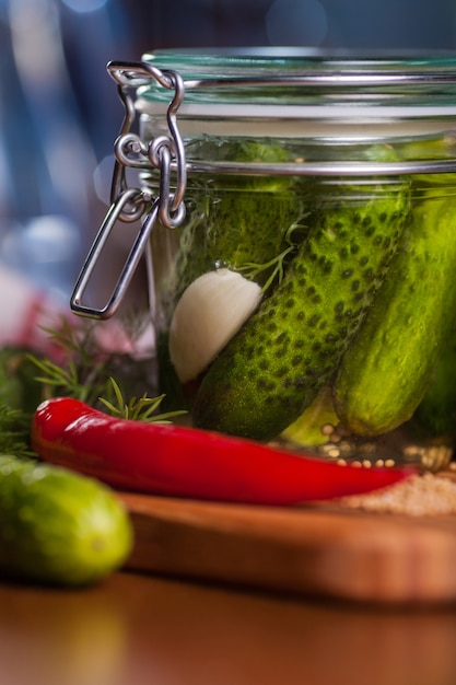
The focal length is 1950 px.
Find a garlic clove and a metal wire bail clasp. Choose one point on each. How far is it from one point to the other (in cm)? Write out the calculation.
Garlic clove: pixel (209, 318), depth ≈ 48.6 cm
Metal wire bail clasp: pixel (136, 196), depth ≈ 49.8 cm
Difference across the image ≈ 3.7 cm
Depth difference = 49.8 − 48.6 = 1.2 cm
Distance = √(difference across the image² + depth difference²) = √(3.7² + 1.2²) = 3.9 cm
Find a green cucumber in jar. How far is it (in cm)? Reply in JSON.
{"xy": [306, 315], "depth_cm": 47.7}
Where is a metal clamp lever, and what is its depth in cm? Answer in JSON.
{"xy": [127, 265], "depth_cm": 47.0}
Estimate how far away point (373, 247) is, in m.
0.475
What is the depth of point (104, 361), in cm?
56.3
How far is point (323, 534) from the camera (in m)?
0.427
